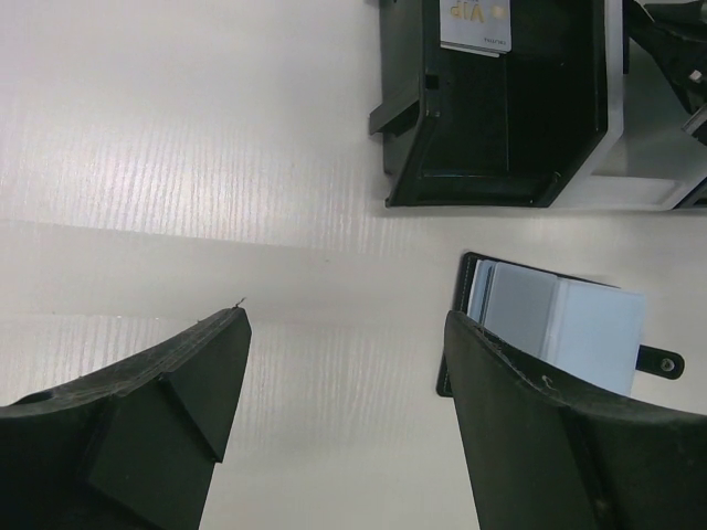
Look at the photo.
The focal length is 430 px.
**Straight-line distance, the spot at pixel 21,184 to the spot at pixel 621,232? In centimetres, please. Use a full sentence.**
The segment joining the spot at pixel 21,184 and the spot at pixel 621,232 has a length of 41.8 centimetres.

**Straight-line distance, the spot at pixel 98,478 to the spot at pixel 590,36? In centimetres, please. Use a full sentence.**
The segment joining the spot at pixel 98,478 and the spot at pixel 590,36 has a length of 30.5 centimetres.

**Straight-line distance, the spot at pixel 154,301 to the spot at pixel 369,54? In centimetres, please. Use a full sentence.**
The segment joining the spot at pixel 154,301 and the spot at pixel 369,54 has a length of 20.5 centimetres.

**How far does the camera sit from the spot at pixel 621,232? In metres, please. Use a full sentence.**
From the viewpoint of this photo, the spot at pixel 621,232 is 0.357 metres away.

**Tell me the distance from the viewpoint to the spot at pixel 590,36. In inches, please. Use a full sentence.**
The distance between the lens and the spot at pixel 590,36 is 9.8 inches.

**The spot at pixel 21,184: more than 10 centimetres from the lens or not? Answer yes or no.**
Yes.

